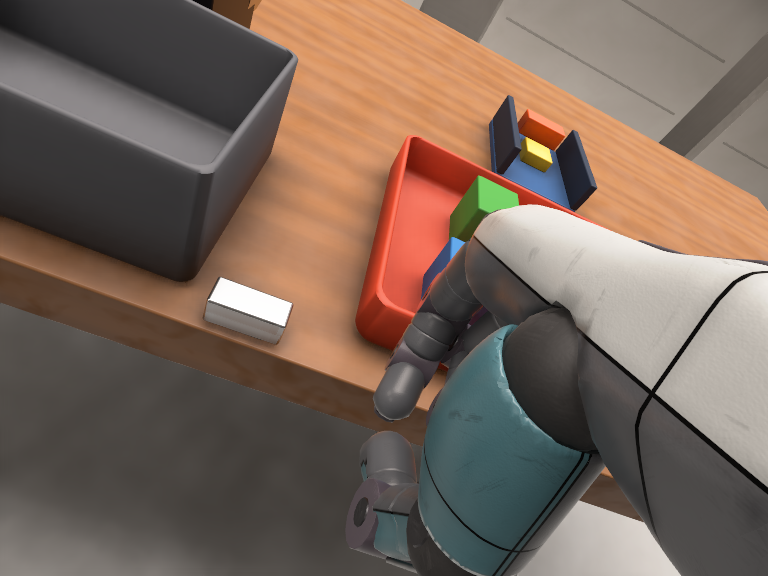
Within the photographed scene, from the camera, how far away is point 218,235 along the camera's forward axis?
0.32 m

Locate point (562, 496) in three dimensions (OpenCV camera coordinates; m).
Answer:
(0.037, 0.043, 0.096)

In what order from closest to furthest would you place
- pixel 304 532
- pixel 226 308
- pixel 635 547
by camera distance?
pixel 226 308, pixel 304 532, pixel 635 547

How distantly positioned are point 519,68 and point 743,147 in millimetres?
2199

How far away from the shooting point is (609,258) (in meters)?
0.09

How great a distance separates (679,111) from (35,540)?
290.8 centimetres

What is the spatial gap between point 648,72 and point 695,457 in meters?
2.70

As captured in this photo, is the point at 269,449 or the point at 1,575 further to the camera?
the point at 269,449

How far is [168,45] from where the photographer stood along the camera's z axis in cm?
36.6

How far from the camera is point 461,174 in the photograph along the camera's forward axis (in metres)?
0.49

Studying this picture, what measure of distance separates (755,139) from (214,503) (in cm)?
292.6

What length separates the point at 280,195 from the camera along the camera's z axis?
0.40 metres

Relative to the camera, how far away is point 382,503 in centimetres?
14.7

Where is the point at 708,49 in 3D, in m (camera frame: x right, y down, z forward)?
(1.488, -1.094, 2.125)

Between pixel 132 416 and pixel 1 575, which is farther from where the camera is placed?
pixel 132 416

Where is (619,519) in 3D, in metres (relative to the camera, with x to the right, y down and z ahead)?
(0.687, 0.675, 1.351)

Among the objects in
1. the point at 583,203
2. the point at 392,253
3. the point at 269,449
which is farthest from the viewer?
the point at 269,449

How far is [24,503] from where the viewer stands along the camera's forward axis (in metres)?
0.83

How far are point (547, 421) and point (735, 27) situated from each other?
275.1 centimetres

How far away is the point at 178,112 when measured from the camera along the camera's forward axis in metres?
0.40

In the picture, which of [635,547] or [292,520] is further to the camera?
[635,547]

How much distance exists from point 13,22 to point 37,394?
32.36 inches

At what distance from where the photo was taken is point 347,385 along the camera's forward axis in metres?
0.31
